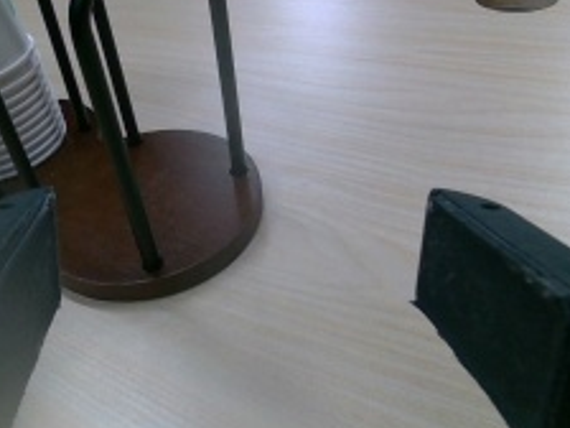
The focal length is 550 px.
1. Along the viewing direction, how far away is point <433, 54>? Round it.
34 centimetres
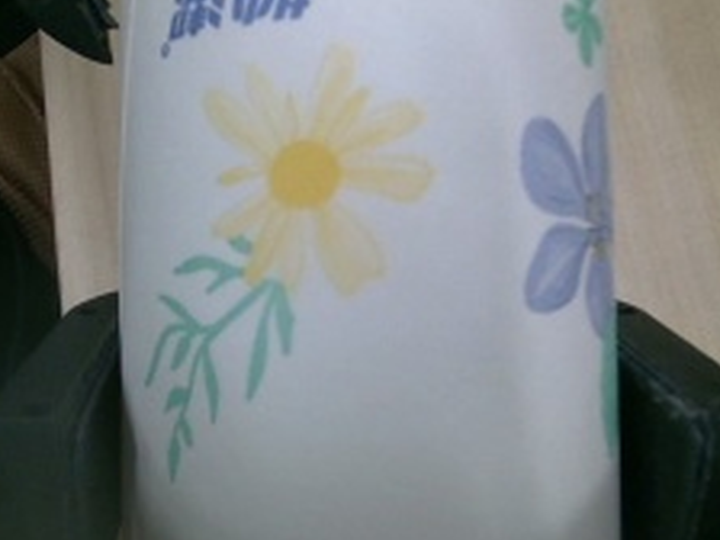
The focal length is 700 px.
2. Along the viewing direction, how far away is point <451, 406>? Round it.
5 centimetres
